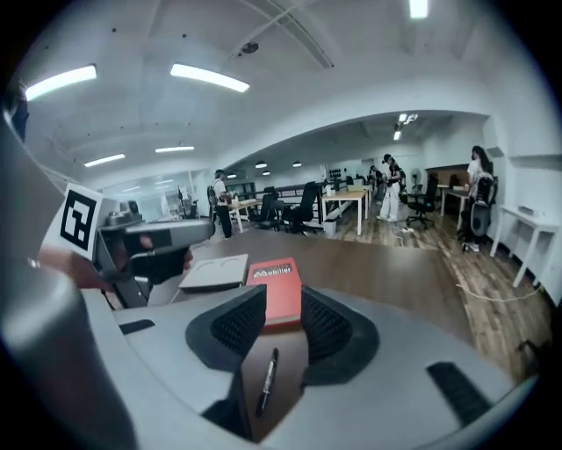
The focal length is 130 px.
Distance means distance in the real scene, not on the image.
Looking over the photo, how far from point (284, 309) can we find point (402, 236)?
2624 millimetres

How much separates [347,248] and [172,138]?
5750 millimetres

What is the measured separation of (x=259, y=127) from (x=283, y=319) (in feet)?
12.64

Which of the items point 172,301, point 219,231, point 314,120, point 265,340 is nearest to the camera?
point 265,340

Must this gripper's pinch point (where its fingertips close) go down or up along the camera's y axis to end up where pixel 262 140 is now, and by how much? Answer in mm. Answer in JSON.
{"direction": "up", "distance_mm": 2163}

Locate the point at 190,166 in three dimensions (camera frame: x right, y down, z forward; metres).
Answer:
(-3.424, -2.084, 4.058)

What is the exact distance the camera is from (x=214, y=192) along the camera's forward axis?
2791mm

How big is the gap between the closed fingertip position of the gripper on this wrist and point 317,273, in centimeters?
37.6

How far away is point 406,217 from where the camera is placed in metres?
2.62

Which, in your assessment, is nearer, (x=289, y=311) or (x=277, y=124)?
(x=289, y=311)

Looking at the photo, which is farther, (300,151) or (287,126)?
(300,151)

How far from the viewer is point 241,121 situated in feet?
10.49

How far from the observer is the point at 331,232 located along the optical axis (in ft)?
8.10

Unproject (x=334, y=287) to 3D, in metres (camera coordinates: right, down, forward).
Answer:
(0.152, 0.194, 0.360)

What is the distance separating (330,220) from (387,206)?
1628 mm

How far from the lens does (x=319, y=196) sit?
2628 millimetres

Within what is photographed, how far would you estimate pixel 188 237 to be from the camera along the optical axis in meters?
0.13

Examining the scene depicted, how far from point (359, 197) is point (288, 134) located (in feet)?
6.48

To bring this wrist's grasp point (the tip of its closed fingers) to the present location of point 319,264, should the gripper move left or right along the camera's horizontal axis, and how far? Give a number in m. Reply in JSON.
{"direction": "right", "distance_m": 0.146}

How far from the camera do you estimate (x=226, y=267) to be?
46.5 centimetres

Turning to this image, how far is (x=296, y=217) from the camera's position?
2.41 meters

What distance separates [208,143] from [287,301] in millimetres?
6057

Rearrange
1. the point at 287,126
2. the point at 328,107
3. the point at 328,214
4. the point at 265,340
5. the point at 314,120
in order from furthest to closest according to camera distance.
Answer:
1. the point at 328,214
2. the point at 287,126
3. the point at 314,120
4. the point at 328,107
5. the point at 265,340

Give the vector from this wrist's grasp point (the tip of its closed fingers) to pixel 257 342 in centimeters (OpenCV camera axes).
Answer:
(-4.9, 20.8, 12.3)

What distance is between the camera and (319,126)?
6.986ft

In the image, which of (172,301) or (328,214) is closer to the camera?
(172,301)

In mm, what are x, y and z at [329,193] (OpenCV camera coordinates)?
(902, -575, 2468)
